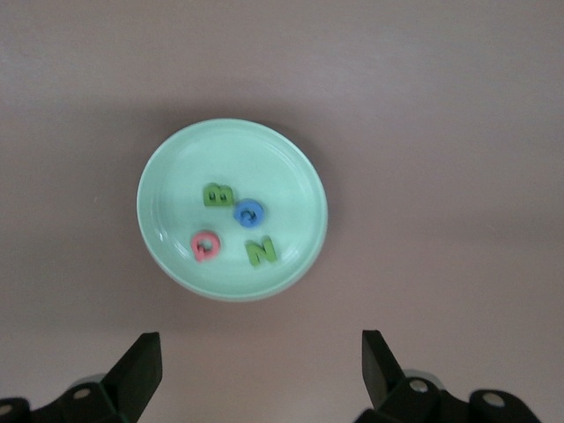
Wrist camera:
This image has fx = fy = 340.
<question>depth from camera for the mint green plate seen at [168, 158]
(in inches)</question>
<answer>Its depth is about 13.5 inches.</answer>
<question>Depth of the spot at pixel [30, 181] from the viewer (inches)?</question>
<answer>I'd say 14.5 inches.</answer>
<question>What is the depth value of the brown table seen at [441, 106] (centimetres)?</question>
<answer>The depth is 33.6 centimetres.</answer>
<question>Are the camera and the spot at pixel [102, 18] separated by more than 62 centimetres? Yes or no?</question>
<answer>No.</answer>
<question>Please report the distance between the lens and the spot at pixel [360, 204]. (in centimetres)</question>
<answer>Estimated at 36.9 centimetres.</answer>
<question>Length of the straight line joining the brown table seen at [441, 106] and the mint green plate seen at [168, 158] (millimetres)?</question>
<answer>Straight line: 278 millimetres.</answer>
